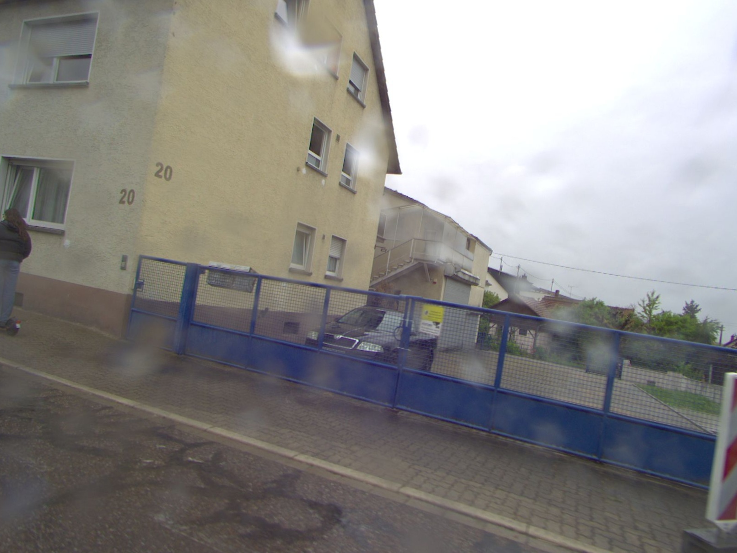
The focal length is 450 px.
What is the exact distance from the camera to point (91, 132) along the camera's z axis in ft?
30.3

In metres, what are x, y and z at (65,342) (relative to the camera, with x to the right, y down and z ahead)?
(-4.91, 1.03, 7.68)

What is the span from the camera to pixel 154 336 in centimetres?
820

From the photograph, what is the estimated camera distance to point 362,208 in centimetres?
1613

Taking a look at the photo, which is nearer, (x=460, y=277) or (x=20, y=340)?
(x=20, y=340)

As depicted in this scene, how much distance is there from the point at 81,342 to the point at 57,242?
2703 mm

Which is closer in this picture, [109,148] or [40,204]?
[109,148]

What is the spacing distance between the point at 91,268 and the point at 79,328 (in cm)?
109

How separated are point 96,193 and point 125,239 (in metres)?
1.21

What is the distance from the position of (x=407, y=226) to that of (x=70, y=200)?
16.2m

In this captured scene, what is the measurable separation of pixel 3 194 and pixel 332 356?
29.0 ft

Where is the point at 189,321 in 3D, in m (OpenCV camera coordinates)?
(-3.00, 0.74, 7.85)

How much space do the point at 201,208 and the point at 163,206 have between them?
93cm

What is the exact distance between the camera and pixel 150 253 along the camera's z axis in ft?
28.6

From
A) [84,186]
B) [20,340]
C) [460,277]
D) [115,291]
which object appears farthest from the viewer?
[460,277]

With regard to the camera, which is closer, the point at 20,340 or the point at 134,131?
the point at 20,340

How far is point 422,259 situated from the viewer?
21768mm

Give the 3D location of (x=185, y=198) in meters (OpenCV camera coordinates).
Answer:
(-3.62, -1.49, 9.32)

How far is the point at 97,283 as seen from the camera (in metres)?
8.77

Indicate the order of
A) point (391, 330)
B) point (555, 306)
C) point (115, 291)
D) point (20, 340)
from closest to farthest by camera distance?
point (391, 330) < point (20, 340) < point (115, 291) < point (555, 306)

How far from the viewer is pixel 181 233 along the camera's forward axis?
931cm

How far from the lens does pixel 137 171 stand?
8546 millimetres

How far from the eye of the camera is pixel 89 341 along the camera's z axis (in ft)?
25.9
